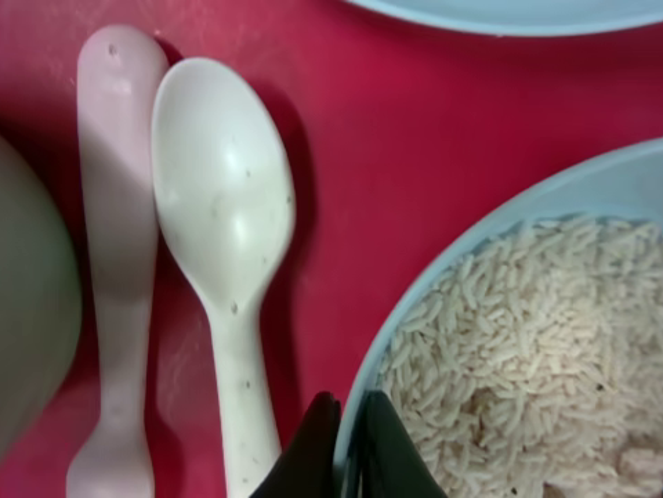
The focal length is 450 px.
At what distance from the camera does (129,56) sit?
9.9 centimetres

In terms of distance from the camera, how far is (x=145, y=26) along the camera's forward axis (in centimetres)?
10.5

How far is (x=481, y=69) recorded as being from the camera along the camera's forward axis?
96 mm

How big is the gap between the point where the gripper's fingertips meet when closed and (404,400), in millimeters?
15

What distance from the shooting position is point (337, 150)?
104 millimetres

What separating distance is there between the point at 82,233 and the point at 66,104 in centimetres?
3.2

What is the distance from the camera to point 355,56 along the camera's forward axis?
0.326 ft

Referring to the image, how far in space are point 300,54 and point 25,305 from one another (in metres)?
0.078

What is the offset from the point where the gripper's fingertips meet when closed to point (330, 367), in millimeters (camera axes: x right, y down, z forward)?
(-3, -4, 22)

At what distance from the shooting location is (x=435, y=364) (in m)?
0.102

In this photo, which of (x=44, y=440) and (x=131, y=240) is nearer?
(x=131, y=240)

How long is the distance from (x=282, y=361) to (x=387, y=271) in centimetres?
3.7

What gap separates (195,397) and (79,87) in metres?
0.083

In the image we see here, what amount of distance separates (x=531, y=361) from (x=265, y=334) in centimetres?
6.5

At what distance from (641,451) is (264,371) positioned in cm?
9.2

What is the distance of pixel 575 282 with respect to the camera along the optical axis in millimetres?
99

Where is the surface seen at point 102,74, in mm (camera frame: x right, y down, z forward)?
(-50, -38, 99)

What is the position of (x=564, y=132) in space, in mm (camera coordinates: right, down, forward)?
(51, -26, 96)

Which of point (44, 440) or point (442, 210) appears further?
point (44, 440)

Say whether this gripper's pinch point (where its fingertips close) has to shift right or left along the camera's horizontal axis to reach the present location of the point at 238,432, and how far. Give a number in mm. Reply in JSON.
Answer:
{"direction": "left", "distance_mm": 27}

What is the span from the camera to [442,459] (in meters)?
0.104

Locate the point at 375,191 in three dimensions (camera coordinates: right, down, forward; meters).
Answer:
(0.010, -0.013, 0.105)

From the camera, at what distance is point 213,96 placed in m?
0.095

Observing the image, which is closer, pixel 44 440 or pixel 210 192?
pixel 210 192

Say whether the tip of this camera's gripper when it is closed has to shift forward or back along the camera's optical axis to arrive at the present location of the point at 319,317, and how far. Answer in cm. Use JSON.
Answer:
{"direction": "forward", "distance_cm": 1.9}
